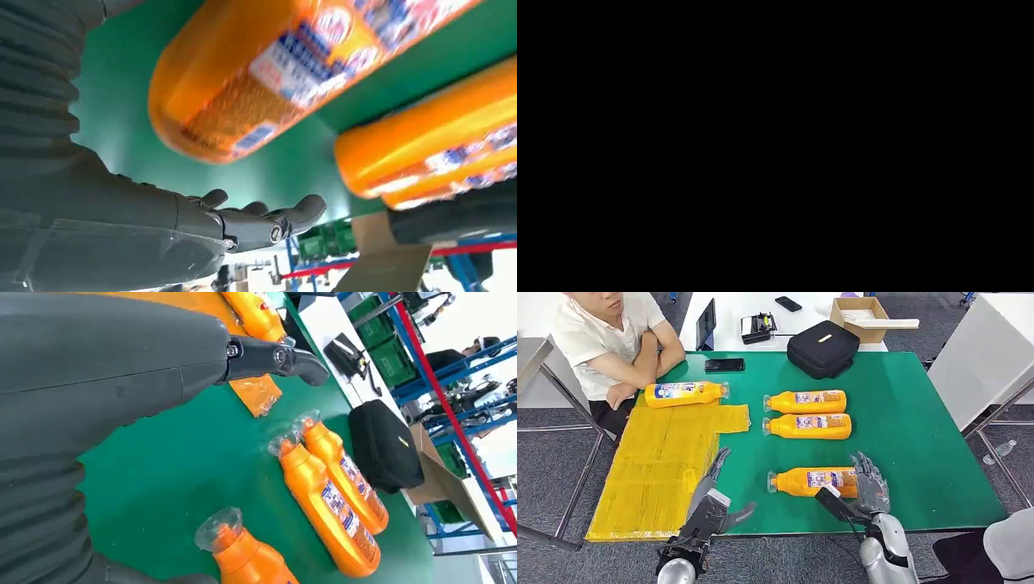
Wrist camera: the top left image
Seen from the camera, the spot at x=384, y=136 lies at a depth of 26.7cm.
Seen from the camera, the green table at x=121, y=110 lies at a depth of 23.2cm.
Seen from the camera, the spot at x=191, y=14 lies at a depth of 15.9cm.
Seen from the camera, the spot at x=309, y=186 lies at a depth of 47.3cm.
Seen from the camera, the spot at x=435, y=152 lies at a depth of 24.2cm.
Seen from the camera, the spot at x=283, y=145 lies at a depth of 32.4cm.
